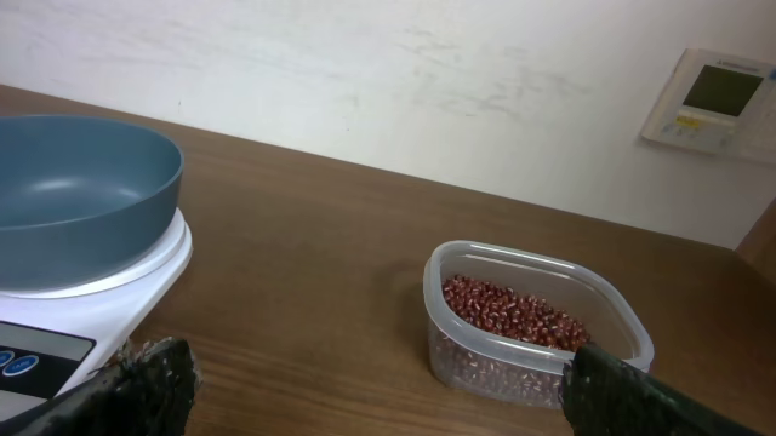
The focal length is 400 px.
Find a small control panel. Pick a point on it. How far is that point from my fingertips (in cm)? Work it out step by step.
Where the fingertips would meet: at (383, 361), depth ≈ 9.5 cm
Small control panel: at (715, 97), depth ≈ 52.8 cm
Ahead = object depth - fingertip depth = 52.8 - 9.5 = 43.3 cm
Right of the fingertips ≈ 44.9 cm
Down from the fingertips ≈ -19.7 cm
Distance = √(ahead² + right² + down²) = √(43.3² + 44.9² + (-19.7)²) = 65.4 cm
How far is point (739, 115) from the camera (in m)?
0.54
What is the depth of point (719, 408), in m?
0.33
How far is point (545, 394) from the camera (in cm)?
27.6
